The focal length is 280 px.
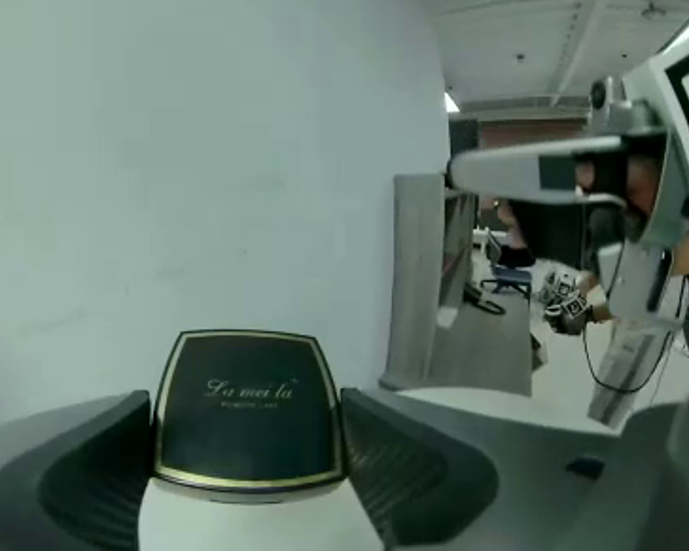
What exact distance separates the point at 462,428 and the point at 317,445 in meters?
0.044

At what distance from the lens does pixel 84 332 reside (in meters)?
0.187

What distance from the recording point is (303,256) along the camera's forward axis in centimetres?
47.1

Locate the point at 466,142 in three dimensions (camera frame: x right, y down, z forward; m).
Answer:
(0.831, -0.829, 1.816)

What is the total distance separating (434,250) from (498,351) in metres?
0.573

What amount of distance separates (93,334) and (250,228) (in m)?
0.231

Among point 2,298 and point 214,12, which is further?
point 214,12

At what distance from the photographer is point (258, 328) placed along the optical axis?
1.312ft

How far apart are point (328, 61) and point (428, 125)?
0.772 meters

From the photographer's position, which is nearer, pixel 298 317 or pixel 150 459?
pixel 150 459

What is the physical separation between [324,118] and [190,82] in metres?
0.277

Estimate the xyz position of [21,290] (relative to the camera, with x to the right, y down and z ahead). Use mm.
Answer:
(-253, 18, 134)

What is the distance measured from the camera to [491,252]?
3080 mm

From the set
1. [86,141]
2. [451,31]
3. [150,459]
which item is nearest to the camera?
[150,459]

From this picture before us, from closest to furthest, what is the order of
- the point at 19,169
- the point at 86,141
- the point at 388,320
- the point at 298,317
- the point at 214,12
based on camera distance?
the point at 19,169 → the point at 86,141 → the point at 214,12 → the point at 298,317 → the point at 388,320

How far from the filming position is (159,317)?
0.258 m

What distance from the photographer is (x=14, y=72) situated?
9.2cm

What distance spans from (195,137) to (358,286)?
0.487 meters

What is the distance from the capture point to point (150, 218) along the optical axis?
233 mm

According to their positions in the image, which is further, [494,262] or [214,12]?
[494,262]

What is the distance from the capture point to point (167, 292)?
263 mm

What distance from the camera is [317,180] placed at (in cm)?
47.8

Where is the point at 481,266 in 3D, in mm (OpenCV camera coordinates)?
(1854, -112, 3968)
